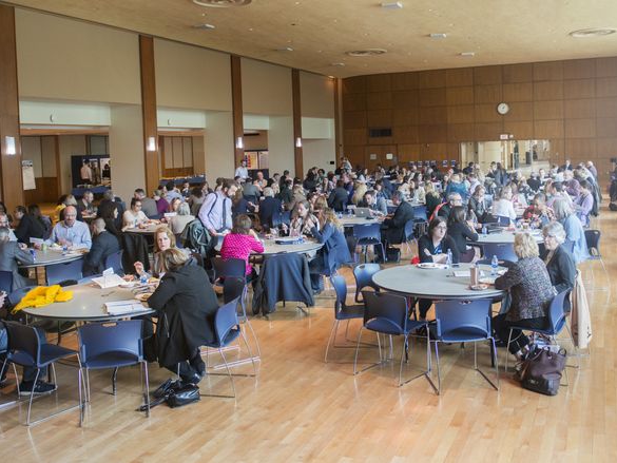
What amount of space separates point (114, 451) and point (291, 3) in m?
11.2

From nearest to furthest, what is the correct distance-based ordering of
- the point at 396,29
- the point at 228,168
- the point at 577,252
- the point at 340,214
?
the point at 577,252 < the point at 340,214 < the point at 396,29 < the point at 228,168

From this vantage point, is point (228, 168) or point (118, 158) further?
point (228, 168)

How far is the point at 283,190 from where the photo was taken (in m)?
17.0

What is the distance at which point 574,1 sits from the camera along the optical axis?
593 inches

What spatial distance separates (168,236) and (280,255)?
227cm

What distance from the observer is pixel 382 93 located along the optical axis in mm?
29216

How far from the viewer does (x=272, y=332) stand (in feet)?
27.0

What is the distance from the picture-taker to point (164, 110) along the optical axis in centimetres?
2004

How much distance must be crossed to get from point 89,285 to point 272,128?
19426 mm

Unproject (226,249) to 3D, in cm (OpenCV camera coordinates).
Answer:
(-99, 22, 866)

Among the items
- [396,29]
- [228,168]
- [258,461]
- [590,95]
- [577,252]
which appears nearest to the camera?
[258,461]

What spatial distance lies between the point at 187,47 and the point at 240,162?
154 inches

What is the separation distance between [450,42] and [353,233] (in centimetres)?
1132

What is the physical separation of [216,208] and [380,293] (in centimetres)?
561

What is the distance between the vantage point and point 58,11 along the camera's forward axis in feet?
48.7

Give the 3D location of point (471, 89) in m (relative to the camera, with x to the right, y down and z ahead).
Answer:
(6.41, -5.58, 27.76)

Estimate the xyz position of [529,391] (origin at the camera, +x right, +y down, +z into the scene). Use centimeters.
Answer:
(186, 135, 592)

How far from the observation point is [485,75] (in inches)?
1080

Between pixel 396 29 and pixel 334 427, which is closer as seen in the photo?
pixel 334 427

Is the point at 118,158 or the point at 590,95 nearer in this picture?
the point at 118,158

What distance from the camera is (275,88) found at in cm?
2408

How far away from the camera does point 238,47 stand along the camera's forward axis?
801 inches
